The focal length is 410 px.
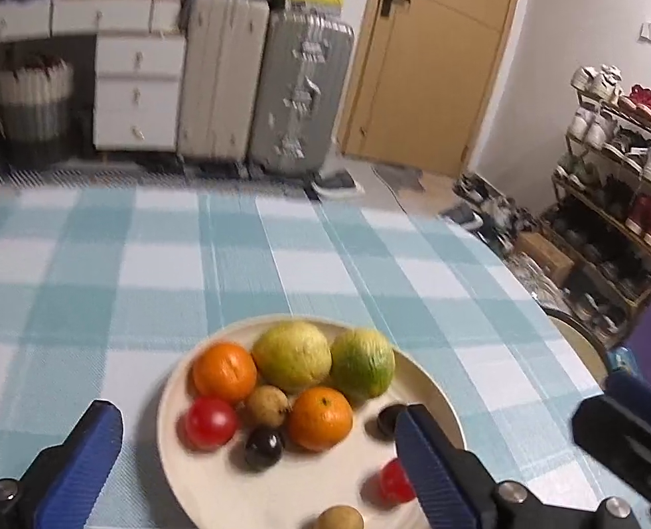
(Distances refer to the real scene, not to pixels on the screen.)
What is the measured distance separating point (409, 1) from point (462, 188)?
130.3 centimetres

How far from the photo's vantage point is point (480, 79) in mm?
2581

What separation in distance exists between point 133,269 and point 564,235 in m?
2.013

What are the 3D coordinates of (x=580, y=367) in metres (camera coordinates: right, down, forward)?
(0.345, 0.125, 0.452)

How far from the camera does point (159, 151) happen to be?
69.08 inches

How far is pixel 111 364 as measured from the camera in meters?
0.276

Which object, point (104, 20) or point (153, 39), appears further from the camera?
point (153, 39)

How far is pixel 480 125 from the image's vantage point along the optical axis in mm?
2775

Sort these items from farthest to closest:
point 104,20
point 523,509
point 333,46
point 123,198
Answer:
1. point 333,46
2. point 104,20
3. point 123,198
4. point 523,509

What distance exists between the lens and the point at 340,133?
8.537 feet

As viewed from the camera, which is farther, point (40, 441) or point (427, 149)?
point (427, 149)

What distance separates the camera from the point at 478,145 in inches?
112.72

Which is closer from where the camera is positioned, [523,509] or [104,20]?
[523,509]

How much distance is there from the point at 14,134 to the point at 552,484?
77.13 inches

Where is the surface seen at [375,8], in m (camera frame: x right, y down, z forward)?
(0.363, -1.559, 2.131)

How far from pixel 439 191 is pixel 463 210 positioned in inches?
18.86

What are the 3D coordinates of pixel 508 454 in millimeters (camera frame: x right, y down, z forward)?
(169, 161, 307)

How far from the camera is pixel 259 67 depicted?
5.550ft

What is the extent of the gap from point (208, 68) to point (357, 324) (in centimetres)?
160.5

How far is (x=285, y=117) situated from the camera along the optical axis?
185.1cm

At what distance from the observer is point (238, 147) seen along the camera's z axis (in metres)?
1.879

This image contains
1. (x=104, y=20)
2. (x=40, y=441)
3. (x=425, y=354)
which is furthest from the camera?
(x=104, y=20)

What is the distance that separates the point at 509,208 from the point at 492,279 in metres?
2.009
